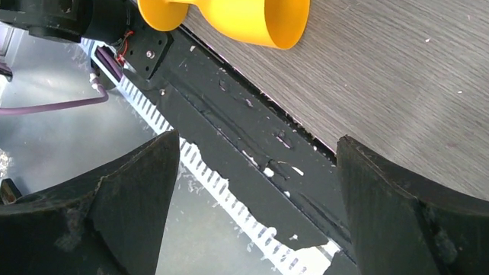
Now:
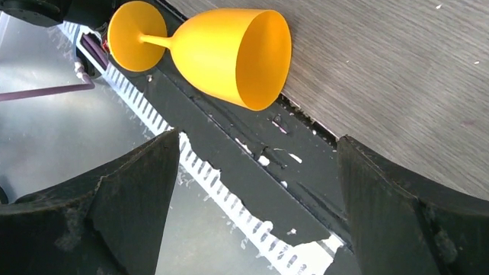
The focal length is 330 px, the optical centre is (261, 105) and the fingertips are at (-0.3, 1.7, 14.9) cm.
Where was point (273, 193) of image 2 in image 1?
[277, 201]
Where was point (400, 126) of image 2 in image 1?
[391, 145]
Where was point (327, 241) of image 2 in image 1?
[326, 246]
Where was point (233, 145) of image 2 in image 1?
[240, 157]
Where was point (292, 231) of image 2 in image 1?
[293, 237]
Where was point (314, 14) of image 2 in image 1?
[317, 39]
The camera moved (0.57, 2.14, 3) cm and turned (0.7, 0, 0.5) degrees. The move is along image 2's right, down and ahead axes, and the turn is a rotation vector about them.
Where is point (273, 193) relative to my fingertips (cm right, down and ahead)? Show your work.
Match in image 1: (277, 201)
Lens distortion: small, but the shift is too small to rely on once the turn is undone
Depth by eye ≈ 31.0 cm
Right of the camera = (x - centre x) × depth / focal length = (273 - 261) × 31.0 / 330 = 1.1 cm
Down from the camera = (y - centre y) × depth / focal length = (193 - 105) × 31.0 / 330 = 8.3 cm
Offset = (right, down, depth) - fingertips = (1.1, 8.3, 31.0) - (-0.3, 1.7, 14.9) = (1.4, 6.6, 16.1) cm
Between the fingers? no
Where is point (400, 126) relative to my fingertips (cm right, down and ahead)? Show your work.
Match in image 1: (391, 145)
Lens distortion: small
Without the rotation = (391, 145) rotated by (-0.7, 0, -0.5) degrees = (392, 148)
Parallax in y = 148 - 126 = 22 px
Pixels from centre = 148 - 105 = 43 px
Depth = (focal length × move down - pixels from centre × move ahead) / parallax = (330 × 2.14 - 43 × 3) / 22 = (706.2 - 129) / 22 = 577.2 / 22 = 26.2 cm
Right of the camera = (x - centre x) × depth / focal length = (400 - 261) × 26.2 / 330 = 11.0 cm
Down from the camera = (y - centre y) × depth / focal length = (126 - 105) × 26.2 / 330 = 1.7 cm
Offset = (right, down, depth) - fingertips = (11.0, 1.7, 26.2) - (-0.3, 1.7, 14.9) = (11.3, 0.0, 11.3) cm
Between the fingers? no
